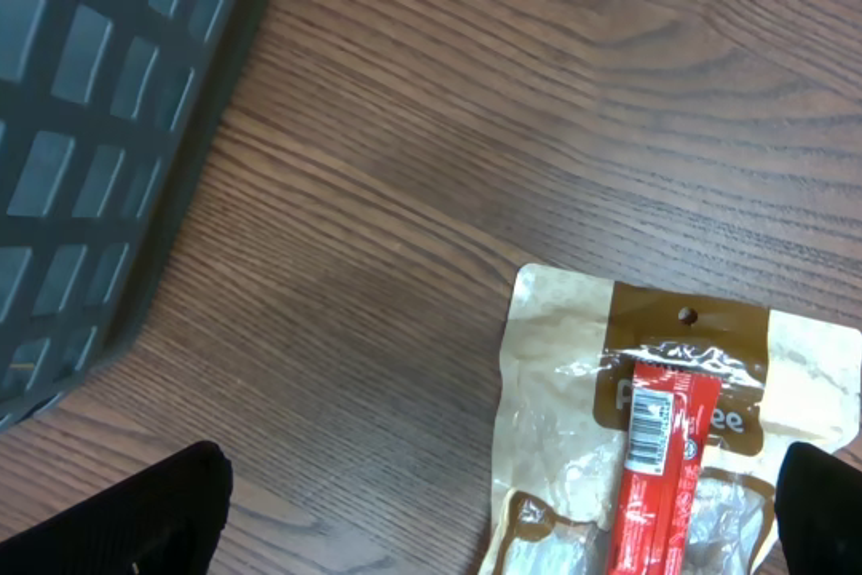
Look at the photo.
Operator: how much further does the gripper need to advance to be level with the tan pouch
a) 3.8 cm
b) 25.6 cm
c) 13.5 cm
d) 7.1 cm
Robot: c
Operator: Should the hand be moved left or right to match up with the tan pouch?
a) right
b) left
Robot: a
